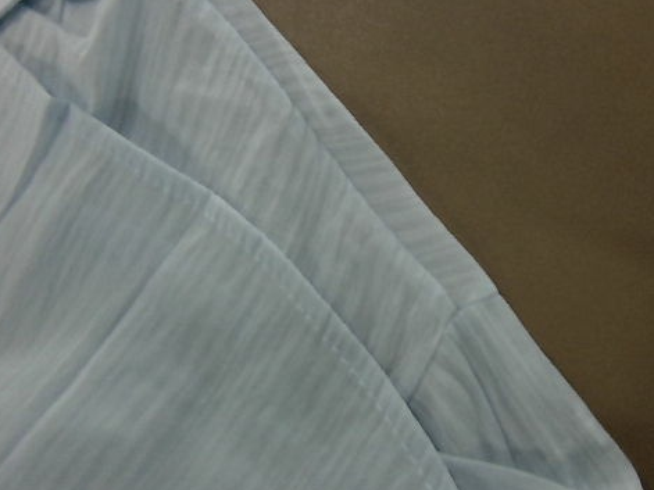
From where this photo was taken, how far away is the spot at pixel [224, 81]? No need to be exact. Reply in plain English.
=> As far as I can tell, the spot at pixel [224, 81] is 0.19 m from the camera.
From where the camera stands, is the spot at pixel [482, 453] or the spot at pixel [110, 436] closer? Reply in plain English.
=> From the camera's viewpoint, the closer of the spot at pixel [482, 453] and the spot at pixel [110, 436] is the spot at pixel [482, 453].
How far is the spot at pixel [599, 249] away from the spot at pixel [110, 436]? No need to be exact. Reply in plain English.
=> The vector from the spot at pixel [599, 249] to the spot at pixel [110, 436] has a length of 0.14 m.
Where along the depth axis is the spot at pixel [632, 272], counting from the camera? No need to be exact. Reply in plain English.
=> The distance between the lens and the spot at pixel [632, 272] is 0.15 m.
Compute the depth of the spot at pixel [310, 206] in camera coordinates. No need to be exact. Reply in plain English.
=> The spot at pixel [310, 206] is at a depth of 0.18 m.
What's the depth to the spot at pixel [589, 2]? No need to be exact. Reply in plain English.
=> The z-distance from the camera to the spot at pixel [589, 2] is 0.16 m.
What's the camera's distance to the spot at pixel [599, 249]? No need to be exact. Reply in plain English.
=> The distance between the camera and the spot at pixel [599, 249] comes out to 0.15 m.
